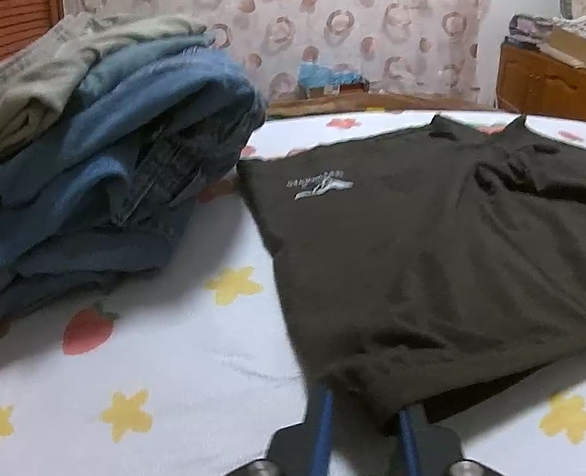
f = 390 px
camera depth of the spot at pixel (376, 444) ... 11.5 centimetres
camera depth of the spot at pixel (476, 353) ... 13.0 centimetres
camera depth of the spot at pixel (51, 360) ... 16.3 centimetres
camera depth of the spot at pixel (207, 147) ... 19.7 centimetres
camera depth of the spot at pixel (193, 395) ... 14.1 centimetres
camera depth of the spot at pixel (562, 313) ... 14.3 centimetres
